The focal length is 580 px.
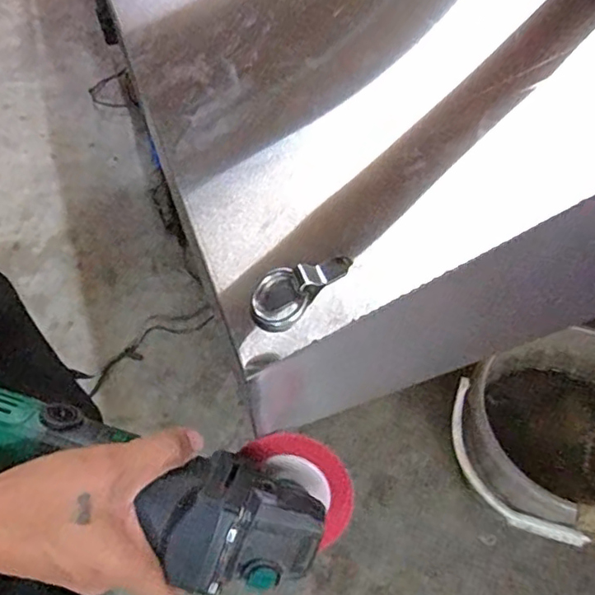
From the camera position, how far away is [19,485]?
29.6 centimetres

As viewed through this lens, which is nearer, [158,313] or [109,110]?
[158,313]

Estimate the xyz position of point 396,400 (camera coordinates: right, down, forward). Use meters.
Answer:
(0.209, 0.217, 1.214)

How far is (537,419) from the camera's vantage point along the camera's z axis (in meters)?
1.030

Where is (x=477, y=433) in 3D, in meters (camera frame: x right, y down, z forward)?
(0.277, 0.208, 0.890)

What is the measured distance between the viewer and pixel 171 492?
0.335 meters

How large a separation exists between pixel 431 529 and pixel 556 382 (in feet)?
1.141

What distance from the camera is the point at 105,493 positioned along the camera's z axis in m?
0.312

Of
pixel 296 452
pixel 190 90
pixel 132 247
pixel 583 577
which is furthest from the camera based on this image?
pixel 132 247

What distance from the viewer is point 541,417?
102.6 centimetres

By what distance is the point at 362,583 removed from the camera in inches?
40.05

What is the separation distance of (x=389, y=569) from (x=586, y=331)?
0.536m

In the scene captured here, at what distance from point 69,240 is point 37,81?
629 mm

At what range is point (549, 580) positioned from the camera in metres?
1.011

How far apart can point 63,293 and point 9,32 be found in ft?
3.686

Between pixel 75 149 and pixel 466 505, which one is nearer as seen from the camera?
pixel 466 505

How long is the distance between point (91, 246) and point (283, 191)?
532 millimetres

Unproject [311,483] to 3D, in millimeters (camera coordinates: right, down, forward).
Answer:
(9, 128, 398)

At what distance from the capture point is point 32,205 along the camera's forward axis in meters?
1.529

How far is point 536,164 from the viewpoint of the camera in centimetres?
64.1

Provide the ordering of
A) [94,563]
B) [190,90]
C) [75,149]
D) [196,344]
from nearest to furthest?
1. [94,563]
2. [190,90]
3. [196,344]
4. [75,149]

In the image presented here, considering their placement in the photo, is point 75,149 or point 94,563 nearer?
point 94,563

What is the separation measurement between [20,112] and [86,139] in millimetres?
255
